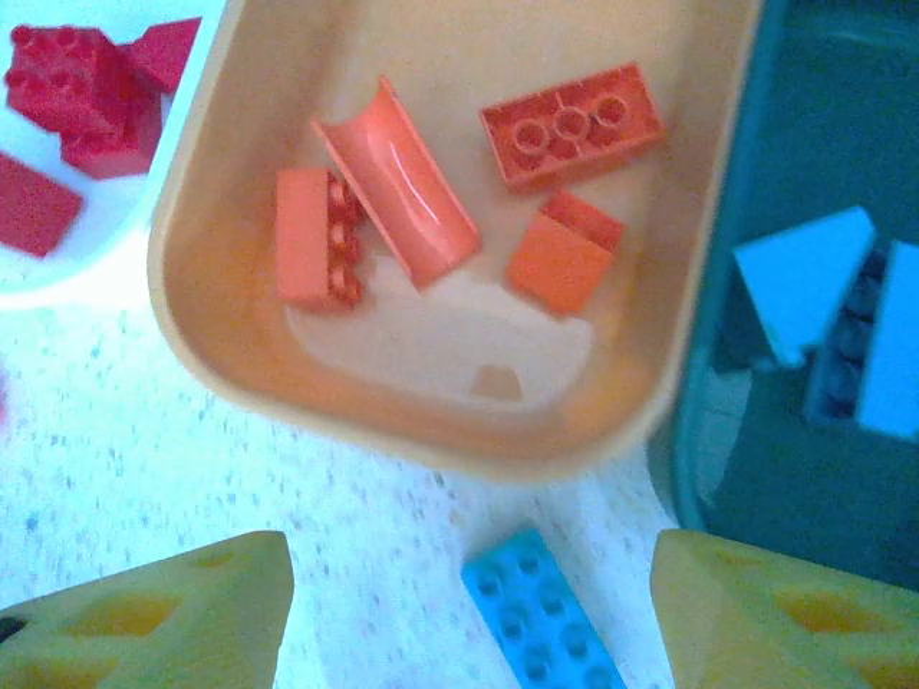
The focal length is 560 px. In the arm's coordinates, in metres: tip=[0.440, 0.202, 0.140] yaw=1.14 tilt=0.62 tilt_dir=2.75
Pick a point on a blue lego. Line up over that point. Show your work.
Blue lego: pixel (543, 620)
Going straight down, the gripper lands at: (479, 492)
Error right in the image ≈ 0.022 m
Error up in the image ≈ -0.043 m
Image right, in the arm's axes = (cos(yaw), sin(yaw)) = (cos(1.14), sin(1.14)) = (0.418, 0.909)
Image up, in the arm's axes = (-sin(yaw), cos(yaw)) = (-0.909, 0.418)
Move = error right × image right + error up × image up = 0.022 × (0.418, 0.909) + (-0.043) × (-0.909, 0.418) = (0.048, 0.002) m
Goal = tip + move = (0.440, 0.202) + (0.048, 0.002) = (0.488, 0.204) m
Distance to move = √(0.048² + 0.002²) = 0.048 m
Lined up before the move (within 0.02 m)? 0.048 ≥ 0.02, so no
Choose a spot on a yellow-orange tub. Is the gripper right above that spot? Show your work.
Yellow-orange tub: pixel (431, 388)
Going straight down, the gripper lands at: (479, 492)
Error right in the image ≈ -0.018 m
Error up in the image ≈ 0.040 m
Image right, in the arm's axes = (cos(yaw), sin(yaw)) = (cos(1.14), sin(1.14)) = (0.418, 0.909)
Image up, in the arm's axes = (-sin(yaw), cos(yaw)) = (-0.909, 0.418)
Move = error right × image right + error up × image up = -0.018 × (0.418, 0.909) + 0.040 × (-0.909, 0.418) = (-0.044, 0.000) m
Goal = tip + move = (0.440, 0.202) + (-0.044, 0.000) = (0.396, 0.202) m
Distance to move = √((-0.044)² + 0.000²) = 0.044 m
Lined up (within 0.02 m)? 0.044 ≥ 0.02, so no
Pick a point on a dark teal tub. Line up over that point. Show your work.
Dark teal tub: pixel (804, 431)
Going straight down, the gripper lands at: (479, 492)
Error right in the image ≈ 0.123 m
Error up in the image ≈ 0.021 m
Image right, in the arm's axes = (cos(yaw), sin(yaw)) = (cos(1.14), sin(1.14)) = (0.418, 0.909)
Image up, in the arm's axes = (-sin(yaw), cos(yaw)) = (-0.909, 0.418)
Move = error right × image right + error up × image up = 0.123 × (0.418, 0.909) + 0.021 × (-0.909, 0.418) = (0.032, 0.121) m
Goal = tip + move = (0.440, 0.202) + (0.032, 0.121) = (0.472, 0.323) m
Distance to move = √(0.032² + 0.121²) = 0.125 m
Lined up before the move (within 0.02 m)? 0.125 ≥ 0.02, so no
